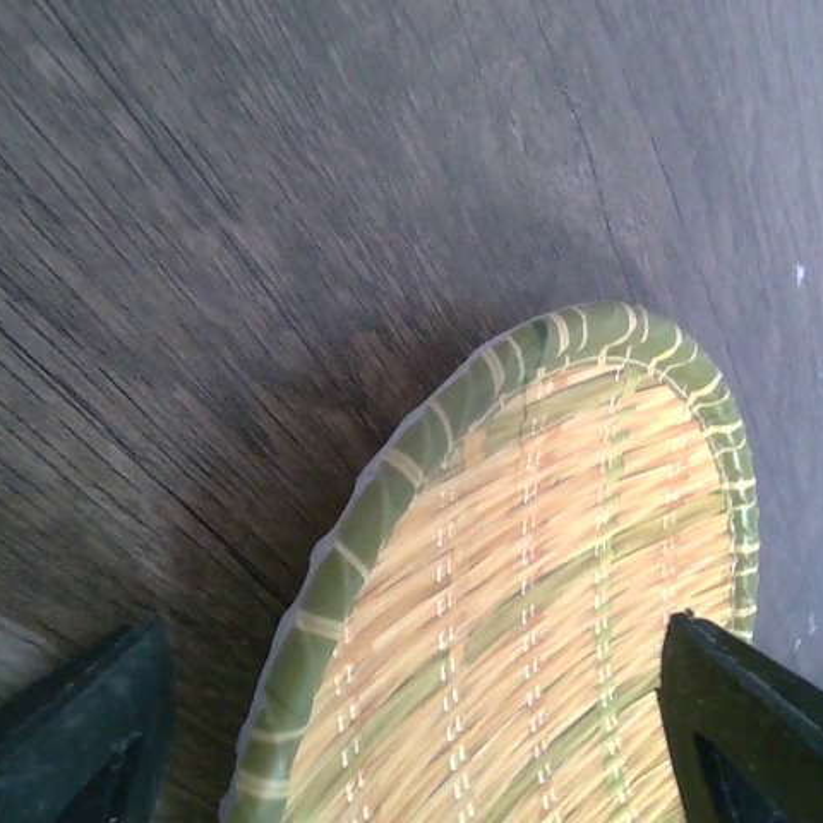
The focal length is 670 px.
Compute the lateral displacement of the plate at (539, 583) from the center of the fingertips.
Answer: Should be 0.028 m right.
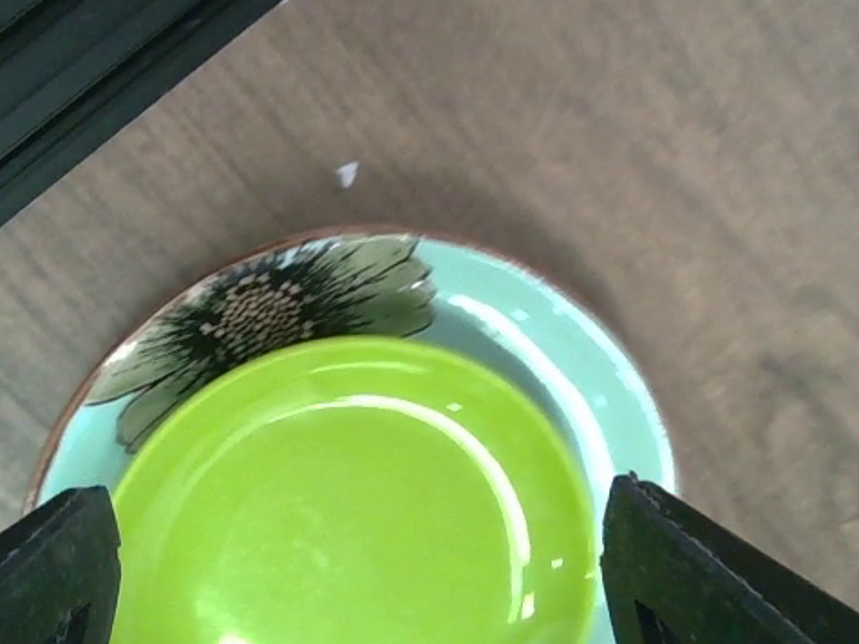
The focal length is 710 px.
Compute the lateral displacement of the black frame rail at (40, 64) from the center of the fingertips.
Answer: Should be 0.099 m left.
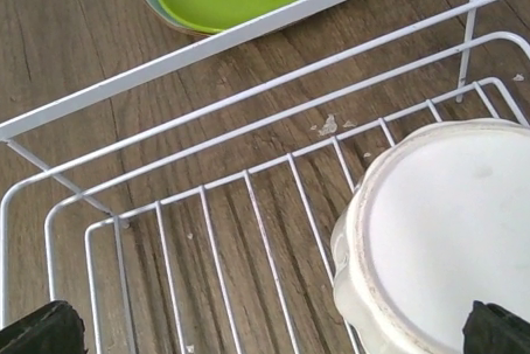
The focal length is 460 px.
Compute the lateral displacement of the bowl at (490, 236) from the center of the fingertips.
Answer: Should be 0.093 m right.
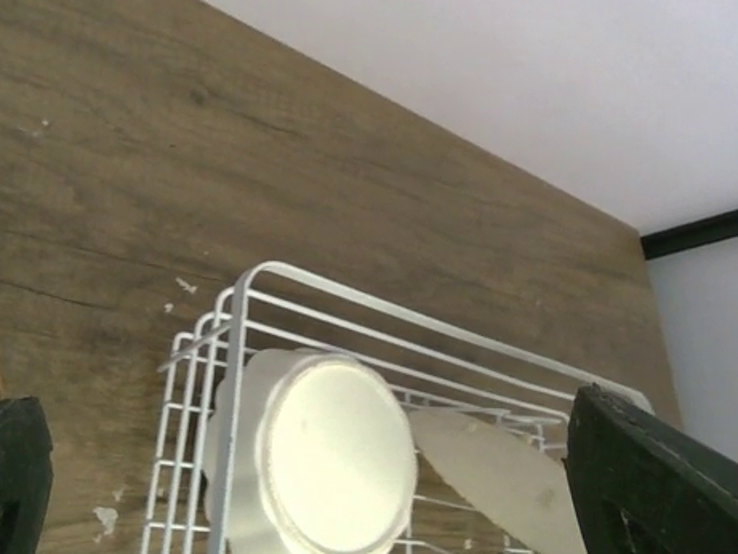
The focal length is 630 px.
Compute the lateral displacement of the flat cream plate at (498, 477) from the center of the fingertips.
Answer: Should be 0.118 m right.
